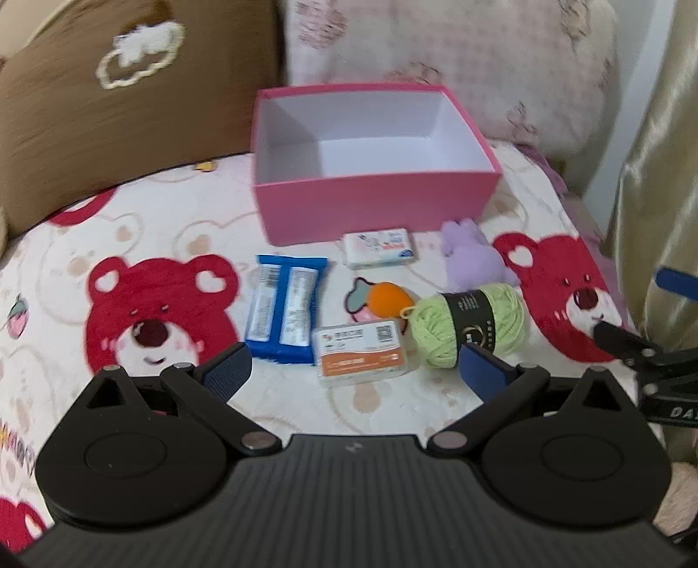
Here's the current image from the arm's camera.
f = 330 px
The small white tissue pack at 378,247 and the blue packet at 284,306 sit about 13.3 centimeters from each other.
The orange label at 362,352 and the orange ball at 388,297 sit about 7.0 centimeters from each other.
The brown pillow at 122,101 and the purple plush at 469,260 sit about 51.8 centimeters from each other.
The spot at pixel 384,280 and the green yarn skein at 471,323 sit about 13.1 centimeters from each other.
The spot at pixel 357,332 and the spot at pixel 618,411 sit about 27.9 centimeters from each other.
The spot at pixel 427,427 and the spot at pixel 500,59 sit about 54.9 centimeters from each other.
